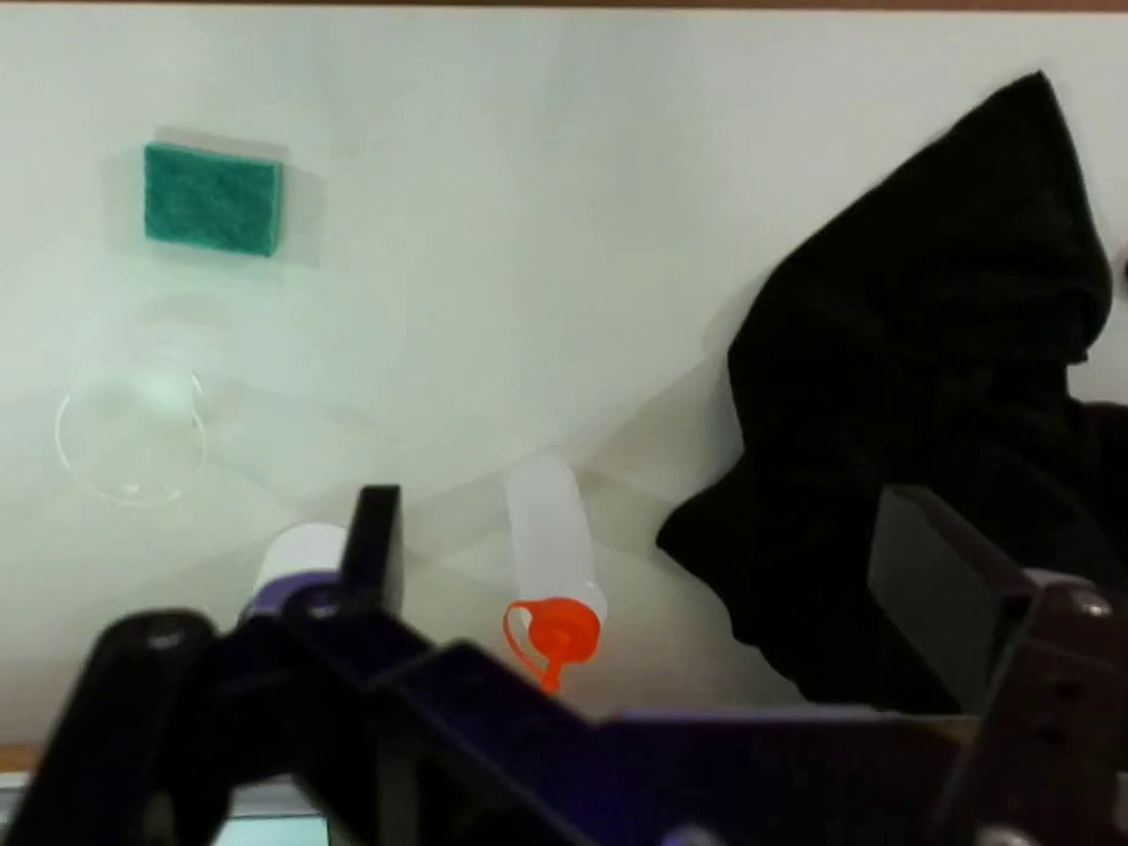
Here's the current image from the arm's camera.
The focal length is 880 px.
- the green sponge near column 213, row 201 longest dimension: 88 mm
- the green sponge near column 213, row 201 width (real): 61 mm
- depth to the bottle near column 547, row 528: 567 mm
